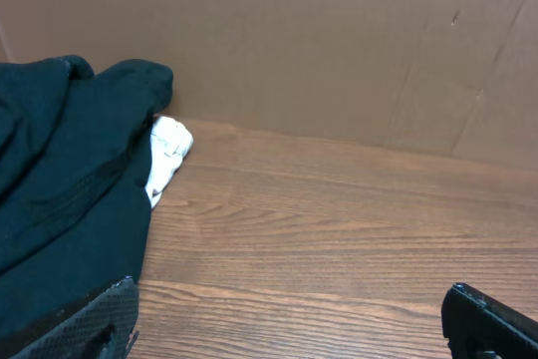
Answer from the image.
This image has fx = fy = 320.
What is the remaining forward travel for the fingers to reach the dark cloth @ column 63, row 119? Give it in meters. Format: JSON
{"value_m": 0.259}
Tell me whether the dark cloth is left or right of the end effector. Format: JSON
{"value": "left"}
